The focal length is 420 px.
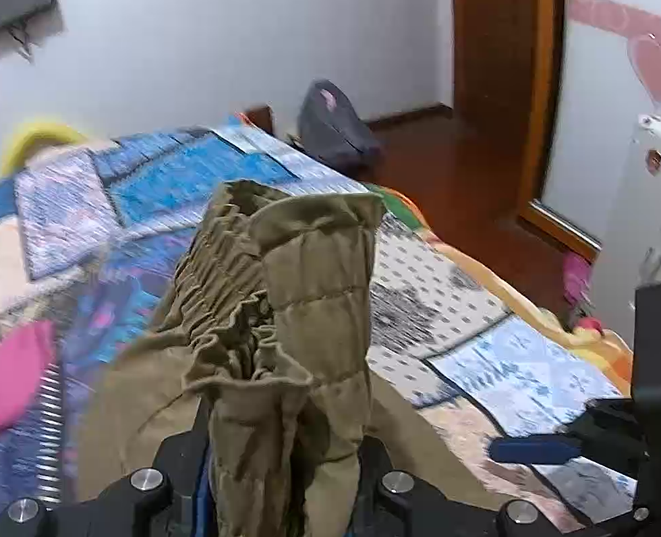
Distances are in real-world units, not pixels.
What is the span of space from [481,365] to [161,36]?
157.6cm

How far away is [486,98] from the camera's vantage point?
2.01m

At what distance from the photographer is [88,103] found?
128.6 cm

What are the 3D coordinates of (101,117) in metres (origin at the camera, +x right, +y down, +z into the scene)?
(-0.856, -0.605, 1.347)

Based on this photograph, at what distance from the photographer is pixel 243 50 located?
5.077 ft

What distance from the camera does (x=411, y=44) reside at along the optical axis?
2.01 meters

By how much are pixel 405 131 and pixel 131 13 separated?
149.2cm

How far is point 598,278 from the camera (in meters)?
0.91

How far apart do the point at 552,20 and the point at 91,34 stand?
153.1cm

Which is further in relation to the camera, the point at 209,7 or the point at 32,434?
the point at 209,7

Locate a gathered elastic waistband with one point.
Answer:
[272, 296]

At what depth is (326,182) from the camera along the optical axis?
58.3 centimetres

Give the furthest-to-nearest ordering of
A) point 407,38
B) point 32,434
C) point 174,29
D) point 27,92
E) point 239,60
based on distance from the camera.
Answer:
point 407,38 → point 239,60 → point 174,29 → point 27,92 → point 32,434

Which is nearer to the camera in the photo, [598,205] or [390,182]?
[598,205]

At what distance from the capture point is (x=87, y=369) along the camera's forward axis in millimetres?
329

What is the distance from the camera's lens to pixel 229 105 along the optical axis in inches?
64.85

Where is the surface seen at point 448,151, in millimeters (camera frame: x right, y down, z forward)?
(597, -585, 1967)

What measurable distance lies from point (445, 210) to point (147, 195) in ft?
3.94
